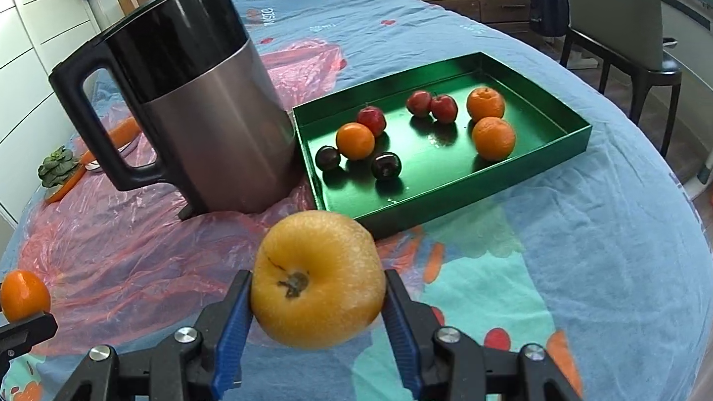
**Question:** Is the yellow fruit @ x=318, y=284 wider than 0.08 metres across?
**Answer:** No

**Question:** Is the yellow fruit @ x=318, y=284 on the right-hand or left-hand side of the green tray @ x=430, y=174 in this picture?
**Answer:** left

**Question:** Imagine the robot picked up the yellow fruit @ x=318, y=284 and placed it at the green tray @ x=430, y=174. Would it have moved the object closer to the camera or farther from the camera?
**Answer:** farther

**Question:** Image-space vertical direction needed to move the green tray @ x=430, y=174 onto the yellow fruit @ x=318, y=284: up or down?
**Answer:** down

